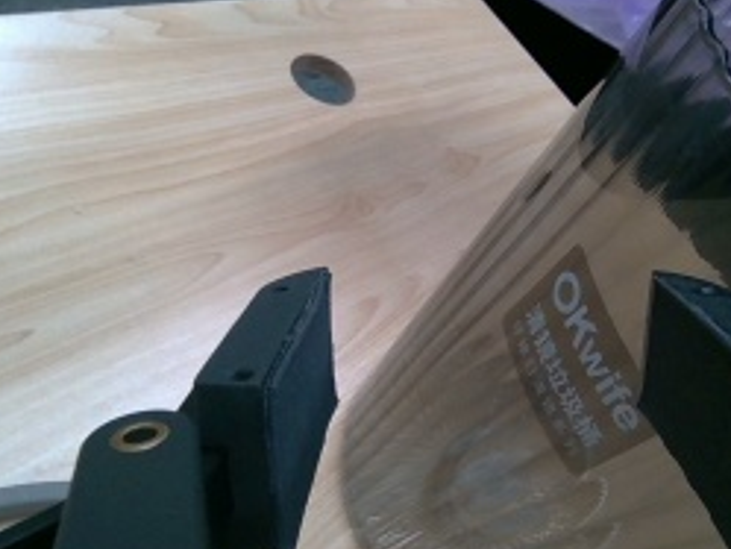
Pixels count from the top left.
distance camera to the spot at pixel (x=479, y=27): 60.0 cm
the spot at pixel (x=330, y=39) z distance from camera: 49.8 cm
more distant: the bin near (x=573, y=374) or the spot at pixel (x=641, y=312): The bin near (x=573, y=374)
